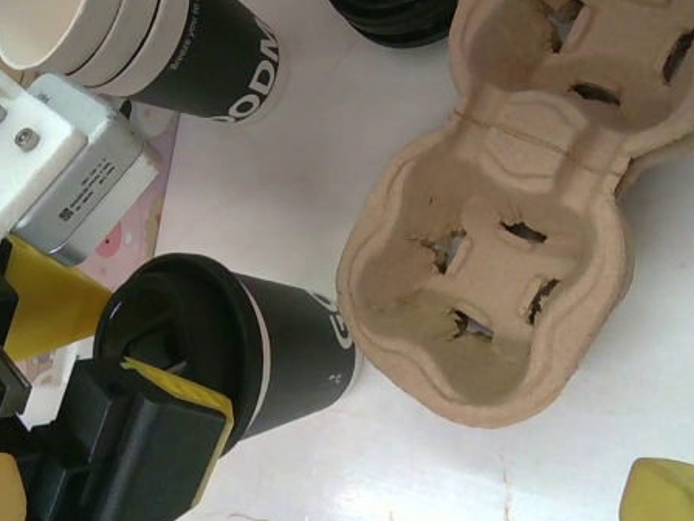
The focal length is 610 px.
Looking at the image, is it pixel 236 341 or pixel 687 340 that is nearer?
pixel 236 341

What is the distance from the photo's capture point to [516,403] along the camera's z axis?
220 mm

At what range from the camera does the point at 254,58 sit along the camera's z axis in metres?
0.34

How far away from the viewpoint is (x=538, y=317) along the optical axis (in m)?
0.24

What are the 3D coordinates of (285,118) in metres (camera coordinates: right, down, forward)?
(-0.037, -0.086, 0.369)

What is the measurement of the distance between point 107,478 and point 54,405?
13.45 inches

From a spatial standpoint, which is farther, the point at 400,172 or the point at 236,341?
the point at 400,172

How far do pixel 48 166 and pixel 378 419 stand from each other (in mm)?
219

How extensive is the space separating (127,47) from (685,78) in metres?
0.23

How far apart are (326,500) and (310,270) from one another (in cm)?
12.7

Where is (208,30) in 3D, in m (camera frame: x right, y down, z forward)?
(-0.070, -0.115, 0.302)

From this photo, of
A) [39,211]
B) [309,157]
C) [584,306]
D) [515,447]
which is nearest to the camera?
[39,211]

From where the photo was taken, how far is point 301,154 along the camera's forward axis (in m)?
0.36

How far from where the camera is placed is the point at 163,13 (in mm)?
275

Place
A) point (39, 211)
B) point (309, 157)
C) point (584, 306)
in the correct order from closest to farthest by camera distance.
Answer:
1. point (39, 211)
2. point (584, 306)
3. point (309, 157)

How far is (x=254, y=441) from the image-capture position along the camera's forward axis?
0.36 metres

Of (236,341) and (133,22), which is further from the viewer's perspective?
(133,22)

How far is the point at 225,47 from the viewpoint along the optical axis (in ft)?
1.04

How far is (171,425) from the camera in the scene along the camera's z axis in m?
0.17

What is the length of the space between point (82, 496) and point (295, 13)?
303 millimetres

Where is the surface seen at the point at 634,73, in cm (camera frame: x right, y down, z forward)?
(11.4, -7.4, 24.8)

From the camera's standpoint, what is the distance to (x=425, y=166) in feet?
0.84

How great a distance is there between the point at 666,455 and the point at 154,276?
0.710ft
